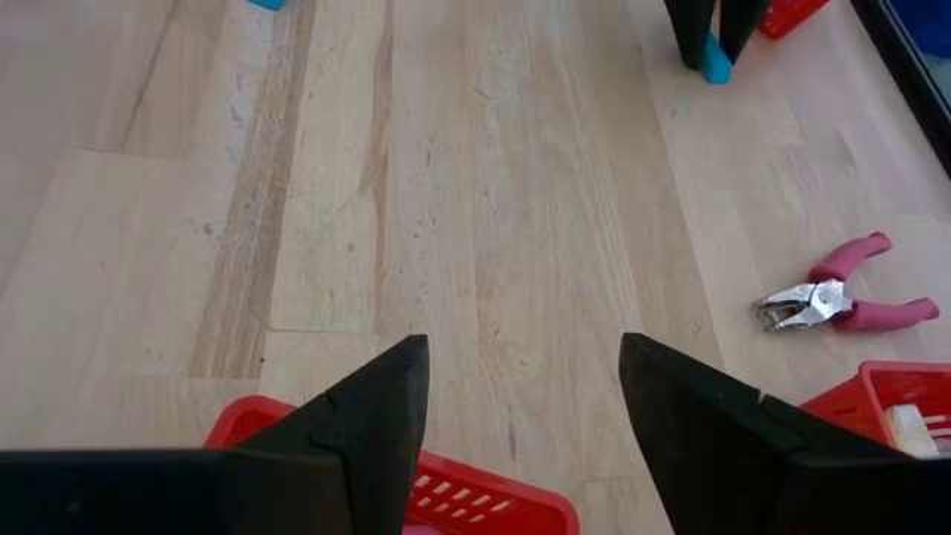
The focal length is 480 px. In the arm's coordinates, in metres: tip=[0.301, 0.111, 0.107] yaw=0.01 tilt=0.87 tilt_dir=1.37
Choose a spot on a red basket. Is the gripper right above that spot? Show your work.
Red basket: at (467, 500)
Spot straight below the gripper: (439, 432)
Offset right in the image ≈ 0.004 m
Offset up in the image ≈ -0.027 m
Image right, in the arm's axes = (cos(yaw), sin(yaw)) = (cos(0.01), sin(0.01)) = (1.000, 0.010)
Image up, in the arm's axes = (-sin(yaw), cos(yaw)) = (-0.010, 1.000)
Move = offset right × image right + offset up × image up = 0.004 × (1.000, 0.010) + (-0.027) × (-0.010, 1.000) = (0.004, -0.027) m
New position = tip + move = (0.301, 0.111) + (0.004, -0.027) = (0.305, 0.084) m
Length of the move = √(0.004² + (-0.027)²) = 0.027 m
Lined up (within 0.02 m)? 0.027 ≥ 0.02, so no
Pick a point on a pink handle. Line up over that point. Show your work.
Pink handle: at (864, 247)
Spot straight below the gripper: (439, 432)
Offset right in the image ≈ 0.274 m
Offset up in the image ≈ 0.125 m
Image right, in the arm's axes = (cos(yaw), sin(yaw)) = (cos(0.01), sin(0.01)) = (1.000, 0.010)
Image up, in the arm's axes = (-sin(yaw), cos(yaw)) = (-0.010, 1.000)
Move = offset right × image right + offset up × image up = 0.274 × (1.000, 0.010) + 0.125 × (-0.010, 1.000) = (0.273, 0.128) m
New position = tip + move = (0.301, 0.111) + (0.273, 0.128) = (0.574, 0.239) m
Length of the move = √(0.273² + 0.128²) = 0.302 m
Lined up already (within 0.02 m)? 0.302 ≥ 0.02, so no
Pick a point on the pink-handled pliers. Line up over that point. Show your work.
Pink-handled pliers: at (813, 303)
Spot straight below the gripper: (439, 432)
Offset right in the image ≈ 0.218 m
Offset up in the image ≈ 0.080 m
Image right, in the arm's axes = (cos(yaw), sin(yaw)) = (cos(0.01), sin(0.01)) = (1.000, 0.010)
Image up, in the arm's axes = (-sin(yaw), cos(yaw)) = (-0.010, 1.000)
Move = offset right × image right + offset up × image up = 0.218 × (1.000, 0.010) + 0.080 × (-0.010, 1.000) = (0.217, 0.082) m
New position = tip + move = (0.301, 0.111) + (0.217, 0.082) = (0.518, 0.193) m
Length of the move = √(0.217² + 0.082²) = 0.232 m
Lined up already (within 0.02 m)? 0.232 ≥ 0.02, so no
